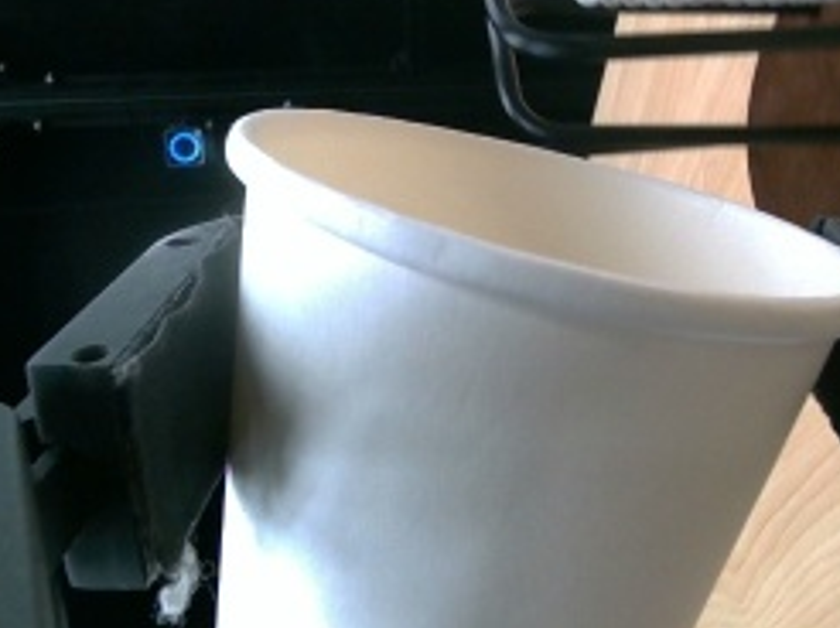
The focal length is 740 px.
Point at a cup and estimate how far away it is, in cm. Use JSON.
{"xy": [541, 329], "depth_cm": 5.5}
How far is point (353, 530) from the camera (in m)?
0.07
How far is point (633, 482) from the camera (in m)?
0.06
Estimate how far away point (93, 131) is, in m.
1.47
